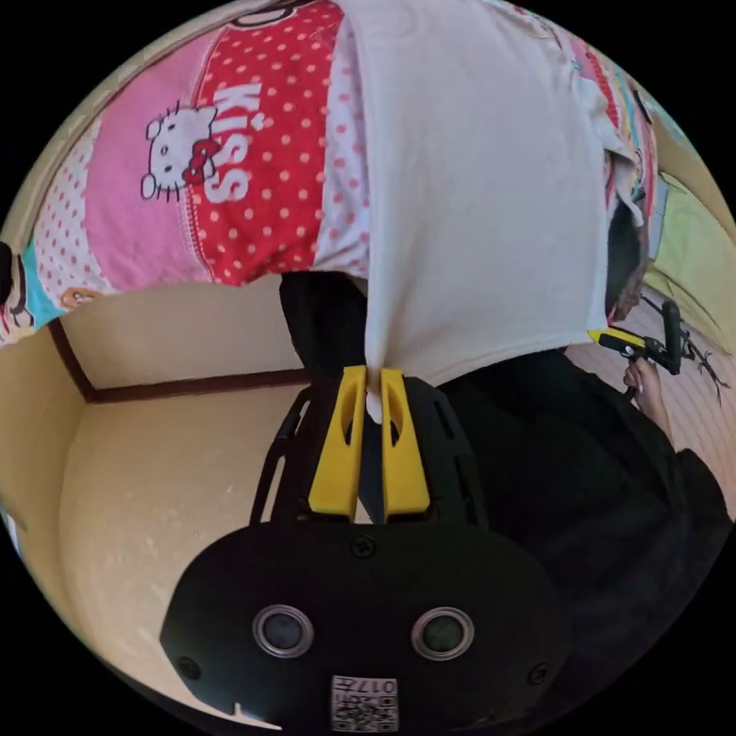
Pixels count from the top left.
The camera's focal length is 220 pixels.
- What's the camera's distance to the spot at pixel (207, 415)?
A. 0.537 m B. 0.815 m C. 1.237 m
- B. 0.815 m
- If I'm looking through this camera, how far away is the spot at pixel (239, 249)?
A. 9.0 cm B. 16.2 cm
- B. 16.2 cm
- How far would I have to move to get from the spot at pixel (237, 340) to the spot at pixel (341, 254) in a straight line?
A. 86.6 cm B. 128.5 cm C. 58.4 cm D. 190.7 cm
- A. 86.6 cm
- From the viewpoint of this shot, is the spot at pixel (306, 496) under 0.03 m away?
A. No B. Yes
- A. No
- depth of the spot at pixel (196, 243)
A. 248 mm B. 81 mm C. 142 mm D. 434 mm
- C. 142 mm
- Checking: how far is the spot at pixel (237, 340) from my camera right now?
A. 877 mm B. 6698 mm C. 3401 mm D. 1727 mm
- A. 877 mm
